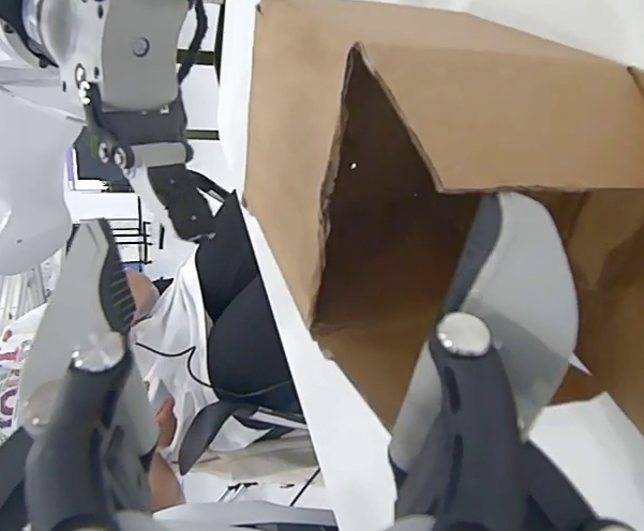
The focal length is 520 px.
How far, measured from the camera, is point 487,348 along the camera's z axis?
0.081 meters

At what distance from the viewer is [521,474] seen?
7.0cm

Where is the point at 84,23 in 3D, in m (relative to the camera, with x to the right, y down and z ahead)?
(-0.103, -0.105, 0.203)

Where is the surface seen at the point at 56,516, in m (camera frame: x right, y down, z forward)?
(-0.033, 0.031, 0.064)

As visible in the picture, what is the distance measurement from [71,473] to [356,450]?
285 mm

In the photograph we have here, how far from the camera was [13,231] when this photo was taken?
47.5 cm

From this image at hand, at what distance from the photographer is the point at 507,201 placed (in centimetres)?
9.2

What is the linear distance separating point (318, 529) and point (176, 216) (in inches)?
22.00

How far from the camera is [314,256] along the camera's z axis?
0.133 meters

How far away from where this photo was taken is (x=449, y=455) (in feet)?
0.233

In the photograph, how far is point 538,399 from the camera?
85 mm

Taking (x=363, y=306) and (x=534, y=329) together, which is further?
(x=363, y=306)

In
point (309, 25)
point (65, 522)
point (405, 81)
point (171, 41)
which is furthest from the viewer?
point (171, 41)

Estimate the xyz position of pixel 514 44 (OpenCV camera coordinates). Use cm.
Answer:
(4.9, -5.7, 12.5)

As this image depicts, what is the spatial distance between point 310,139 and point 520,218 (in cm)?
5.9

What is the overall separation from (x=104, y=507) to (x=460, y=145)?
0.269 feet

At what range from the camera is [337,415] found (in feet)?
1.190

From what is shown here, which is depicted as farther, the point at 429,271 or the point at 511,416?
the point at 429,271

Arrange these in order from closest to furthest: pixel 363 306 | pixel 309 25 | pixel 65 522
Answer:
pixel 65 522 < pixel 309 25 < pixel 363 306

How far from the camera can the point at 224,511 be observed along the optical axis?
0.585 metres

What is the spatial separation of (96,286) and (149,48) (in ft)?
0.492

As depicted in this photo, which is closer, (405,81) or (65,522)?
(65,522)
